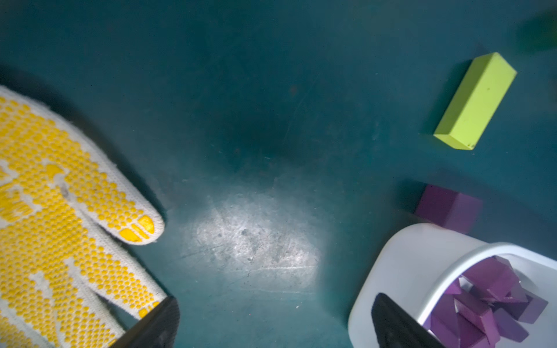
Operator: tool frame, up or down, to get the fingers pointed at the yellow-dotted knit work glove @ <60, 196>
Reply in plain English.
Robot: To aim directly at the yellow-dotted knit work glove @ <60, 196>, the end effector must shift, in its own frame, up.
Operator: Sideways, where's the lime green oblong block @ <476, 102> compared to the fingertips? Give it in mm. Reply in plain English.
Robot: The side-to-side move that centers the gripper on the lime green oblong block @ <476, 102> is 153 mm right.
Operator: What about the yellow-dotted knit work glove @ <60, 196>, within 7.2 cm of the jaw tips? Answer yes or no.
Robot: No.
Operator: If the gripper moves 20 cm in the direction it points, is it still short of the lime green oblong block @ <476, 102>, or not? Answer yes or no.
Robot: No.
